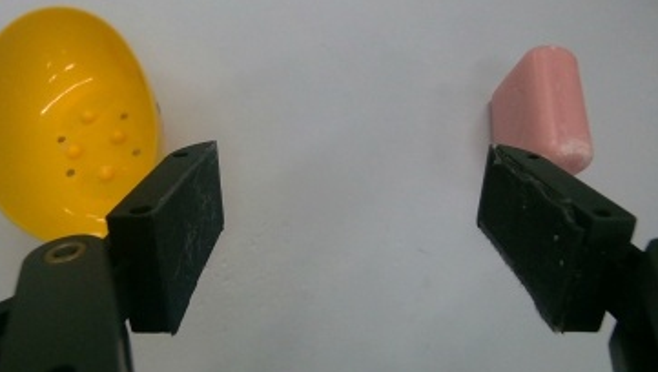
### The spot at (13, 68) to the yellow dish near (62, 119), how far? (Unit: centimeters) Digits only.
3.0

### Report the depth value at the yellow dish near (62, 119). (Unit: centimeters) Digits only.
20.1

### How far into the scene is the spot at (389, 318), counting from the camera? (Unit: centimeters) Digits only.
20.2

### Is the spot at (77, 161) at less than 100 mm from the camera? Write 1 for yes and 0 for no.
0

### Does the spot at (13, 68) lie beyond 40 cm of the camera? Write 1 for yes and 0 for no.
0

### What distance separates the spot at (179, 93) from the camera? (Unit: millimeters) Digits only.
245

